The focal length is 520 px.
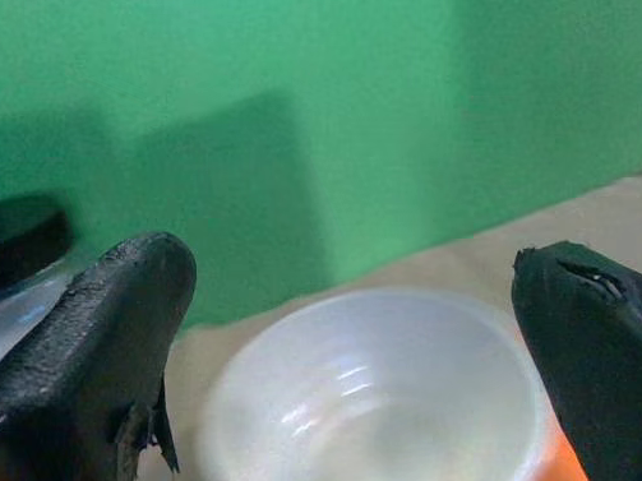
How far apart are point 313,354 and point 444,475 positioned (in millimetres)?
96

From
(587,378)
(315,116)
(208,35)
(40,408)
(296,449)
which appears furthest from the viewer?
(315,116)

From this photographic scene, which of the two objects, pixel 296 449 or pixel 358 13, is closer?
pixel 296 449

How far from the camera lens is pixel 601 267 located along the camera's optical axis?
8.2 cm

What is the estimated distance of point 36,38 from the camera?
0.33m

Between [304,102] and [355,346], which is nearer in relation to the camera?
[355,346]

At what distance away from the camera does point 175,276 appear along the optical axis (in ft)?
0.30

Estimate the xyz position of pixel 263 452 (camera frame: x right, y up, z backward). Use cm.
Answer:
(-2.9, -10.6, -26.6)

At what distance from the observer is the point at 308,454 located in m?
0.29

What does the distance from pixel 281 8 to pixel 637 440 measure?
1.180 ft

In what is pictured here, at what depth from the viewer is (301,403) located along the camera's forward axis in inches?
11.93

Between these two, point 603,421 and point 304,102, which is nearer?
point 603,421

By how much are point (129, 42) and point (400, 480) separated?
314mm

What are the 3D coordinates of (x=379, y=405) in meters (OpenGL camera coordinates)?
(0.034, -0.096, -0.311)

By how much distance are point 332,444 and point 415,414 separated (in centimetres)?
5.0

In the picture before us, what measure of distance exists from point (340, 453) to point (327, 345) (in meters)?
0.06

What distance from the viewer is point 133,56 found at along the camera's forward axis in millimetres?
347

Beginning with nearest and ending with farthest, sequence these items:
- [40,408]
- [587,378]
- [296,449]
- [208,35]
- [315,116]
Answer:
[40,408] < [587,378] < [296,449] < [208,35] < [315,116]

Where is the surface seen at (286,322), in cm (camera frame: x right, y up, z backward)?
(-2.0, -4.8, -31.1)

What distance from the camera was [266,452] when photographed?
268 millimetres

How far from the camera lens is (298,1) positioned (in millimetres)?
367

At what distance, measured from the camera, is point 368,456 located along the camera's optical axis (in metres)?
0.29

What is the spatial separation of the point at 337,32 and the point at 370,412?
26.8 cm
